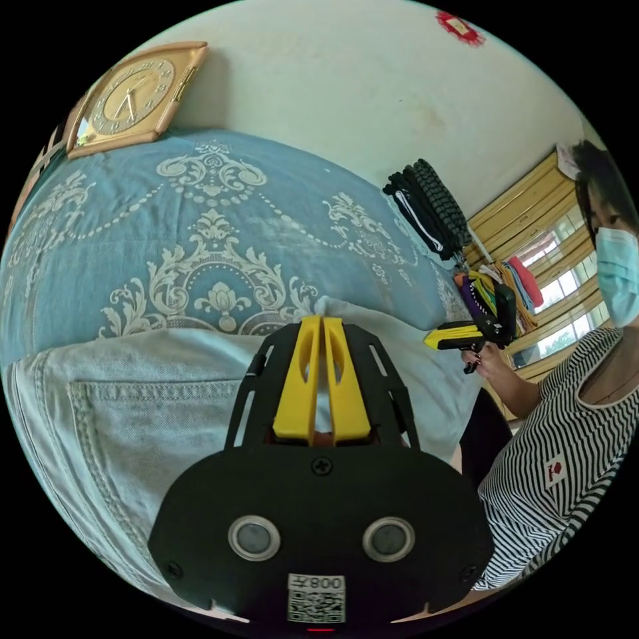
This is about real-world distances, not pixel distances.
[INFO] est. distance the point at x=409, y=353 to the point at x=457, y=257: 34 inches
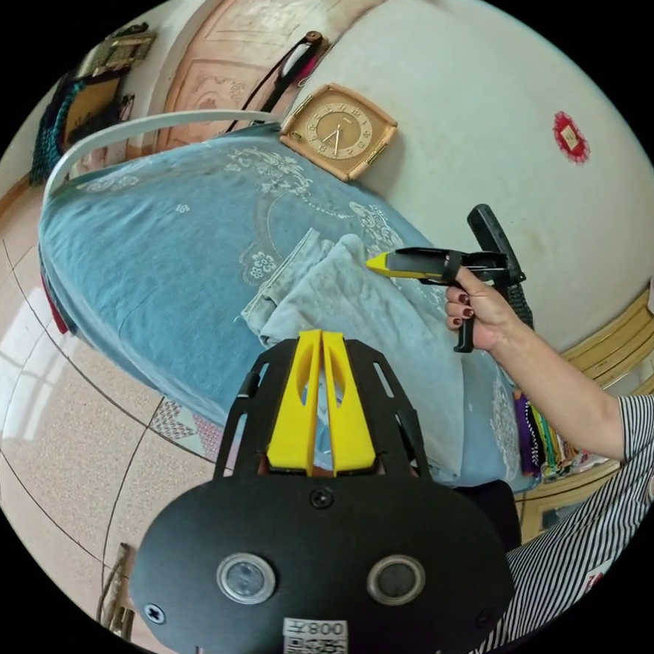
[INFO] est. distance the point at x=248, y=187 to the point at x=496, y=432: 39 inches
